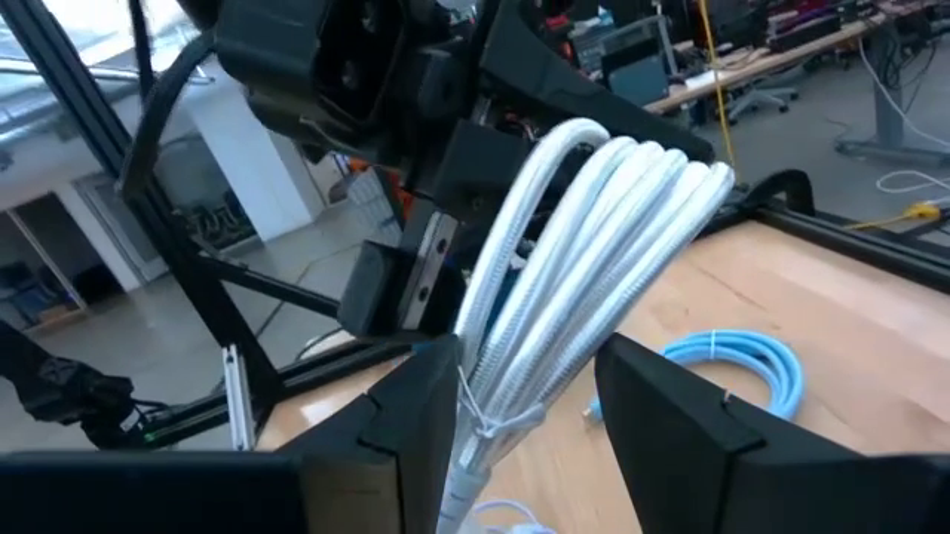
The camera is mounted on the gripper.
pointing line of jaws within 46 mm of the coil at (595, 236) yes
